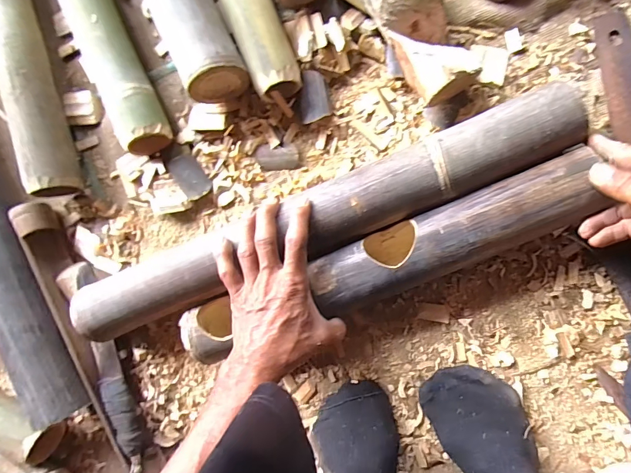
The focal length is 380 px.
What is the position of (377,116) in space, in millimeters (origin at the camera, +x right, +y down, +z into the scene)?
(79, -149, 471)

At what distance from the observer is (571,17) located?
419mm

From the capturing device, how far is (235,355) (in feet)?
1.24

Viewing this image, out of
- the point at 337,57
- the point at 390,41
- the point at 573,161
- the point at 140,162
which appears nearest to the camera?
the point at 573,161

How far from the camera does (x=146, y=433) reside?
535mm

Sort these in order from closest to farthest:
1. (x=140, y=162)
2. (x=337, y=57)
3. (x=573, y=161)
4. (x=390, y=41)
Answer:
(x=573, y=161)
(x=390, y=41)
(x=337, y=57)
(x=140, y=162)

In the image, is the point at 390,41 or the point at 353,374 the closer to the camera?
the point at 390,41

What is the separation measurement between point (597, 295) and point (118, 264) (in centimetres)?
60.0

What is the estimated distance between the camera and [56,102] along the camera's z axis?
0.51 metres

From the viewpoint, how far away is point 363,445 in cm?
45.2

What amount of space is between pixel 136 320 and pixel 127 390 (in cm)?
11.1

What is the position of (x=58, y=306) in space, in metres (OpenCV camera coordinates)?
(-0.323, 0.090, 0.520)

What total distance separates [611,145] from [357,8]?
0.32m

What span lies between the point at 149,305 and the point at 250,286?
0.14 m

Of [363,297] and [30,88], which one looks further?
[30,88]

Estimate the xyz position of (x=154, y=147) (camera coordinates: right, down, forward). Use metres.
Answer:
(-0.197, -0.111, 0.498)

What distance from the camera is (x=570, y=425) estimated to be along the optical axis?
1.415 ft

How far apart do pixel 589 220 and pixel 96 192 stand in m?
0.60

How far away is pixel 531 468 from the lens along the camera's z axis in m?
0.40

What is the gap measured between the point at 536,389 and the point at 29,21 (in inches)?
30.29

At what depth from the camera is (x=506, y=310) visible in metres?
0.45

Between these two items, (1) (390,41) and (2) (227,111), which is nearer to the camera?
(1) (390,41)

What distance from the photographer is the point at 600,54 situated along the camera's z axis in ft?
1.36
